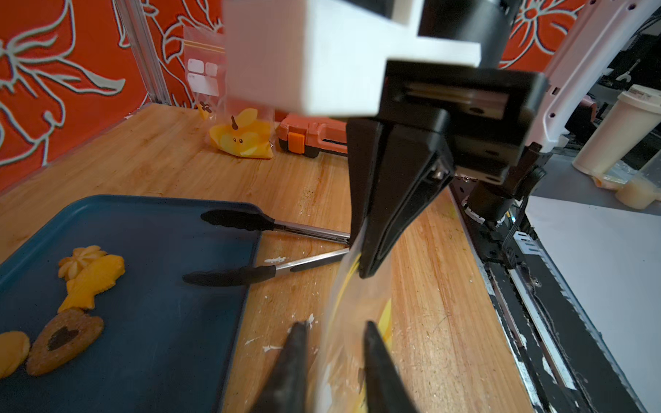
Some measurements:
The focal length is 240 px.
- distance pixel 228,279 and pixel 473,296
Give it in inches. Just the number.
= 12.3
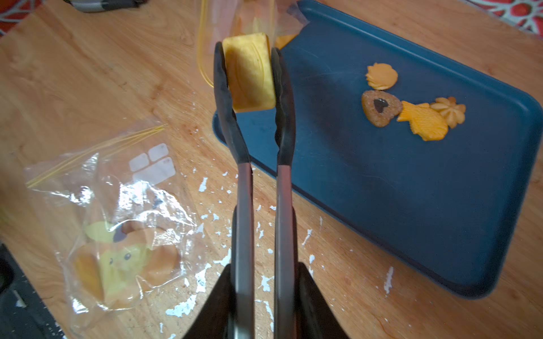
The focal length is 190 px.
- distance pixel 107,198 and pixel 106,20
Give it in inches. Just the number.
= 12.2
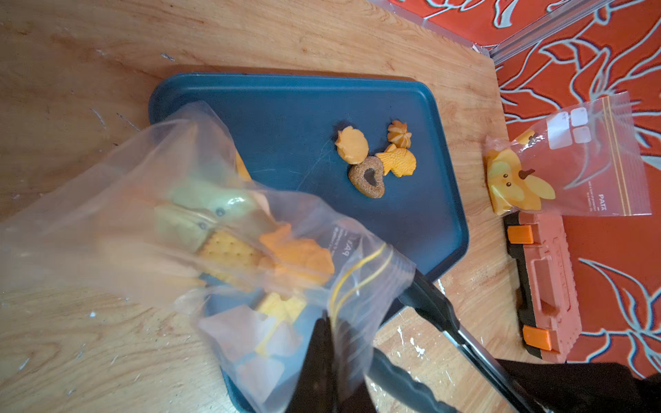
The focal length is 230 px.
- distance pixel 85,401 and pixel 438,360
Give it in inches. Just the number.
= 14.3
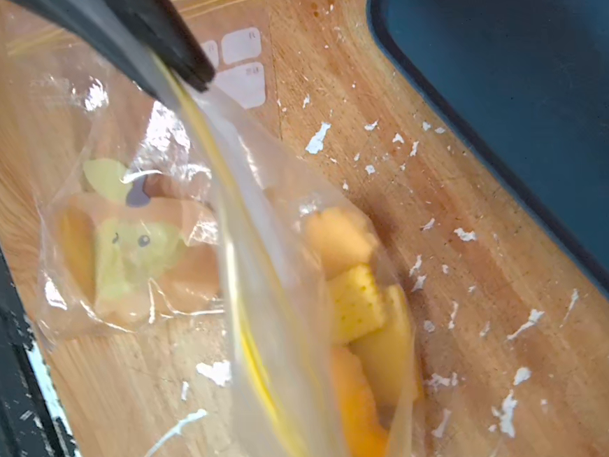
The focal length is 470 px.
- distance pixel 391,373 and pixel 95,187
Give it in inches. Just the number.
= 9.1
